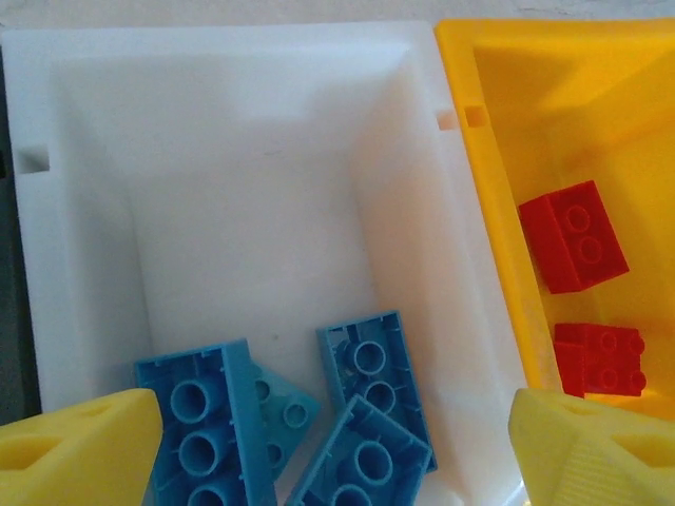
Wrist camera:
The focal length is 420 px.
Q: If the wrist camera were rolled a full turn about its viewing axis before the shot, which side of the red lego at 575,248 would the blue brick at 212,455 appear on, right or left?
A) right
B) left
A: B) left
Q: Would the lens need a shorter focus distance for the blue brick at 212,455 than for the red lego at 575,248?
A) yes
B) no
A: A) yes
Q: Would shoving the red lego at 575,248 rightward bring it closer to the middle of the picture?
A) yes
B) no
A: B) no
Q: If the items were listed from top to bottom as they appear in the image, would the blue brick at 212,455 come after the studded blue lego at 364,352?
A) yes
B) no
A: A) yes
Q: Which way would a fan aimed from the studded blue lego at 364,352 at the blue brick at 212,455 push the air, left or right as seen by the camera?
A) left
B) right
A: A) left
